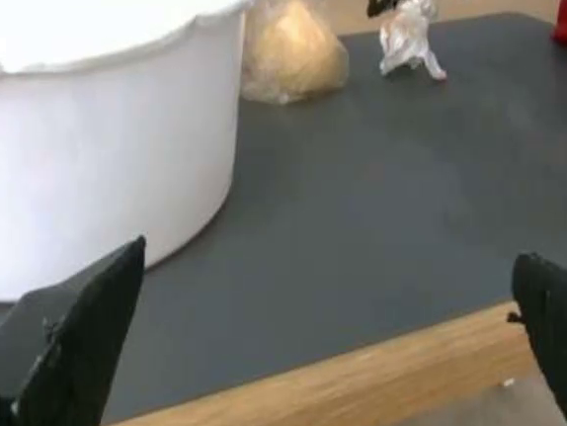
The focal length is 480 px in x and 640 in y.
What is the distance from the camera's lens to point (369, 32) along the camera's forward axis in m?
0.587

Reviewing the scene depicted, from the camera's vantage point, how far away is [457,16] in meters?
0.634

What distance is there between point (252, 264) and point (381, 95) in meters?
0.228

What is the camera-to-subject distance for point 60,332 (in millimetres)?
86

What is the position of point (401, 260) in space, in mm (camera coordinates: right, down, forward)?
(62, 19, 252)

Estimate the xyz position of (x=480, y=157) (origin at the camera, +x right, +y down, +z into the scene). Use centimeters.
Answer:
(13.8, -2.9, 33.6)

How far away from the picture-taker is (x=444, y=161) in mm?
334

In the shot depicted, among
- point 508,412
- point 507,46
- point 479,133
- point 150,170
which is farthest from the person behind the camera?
point 508,412

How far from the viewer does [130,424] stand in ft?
0.595

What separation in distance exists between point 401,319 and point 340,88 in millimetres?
261

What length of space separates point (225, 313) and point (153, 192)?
57mm

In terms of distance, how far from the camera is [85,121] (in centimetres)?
19.9

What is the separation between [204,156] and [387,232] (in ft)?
0.349

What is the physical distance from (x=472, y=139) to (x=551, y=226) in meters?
0.100

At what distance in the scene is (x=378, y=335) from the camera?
213mm

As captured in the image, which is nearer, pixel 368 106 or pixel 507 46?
pixel 368 106

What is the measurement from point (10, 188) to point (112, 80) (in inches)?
2.16

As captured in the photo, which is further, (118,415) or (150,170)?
(150,170)

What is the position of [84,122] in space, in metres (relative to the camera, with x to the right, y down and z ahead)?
(-0.081, -0.028, 0.199)

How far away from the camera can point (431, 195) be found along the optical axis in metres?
0.301

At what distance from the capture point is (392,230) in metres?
0.273

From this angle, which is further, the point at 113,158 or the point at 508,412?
the point at 508,412

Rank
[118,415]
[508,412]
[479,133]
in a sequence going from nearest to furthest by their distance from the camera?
[118,415], [479,133], [508,412]
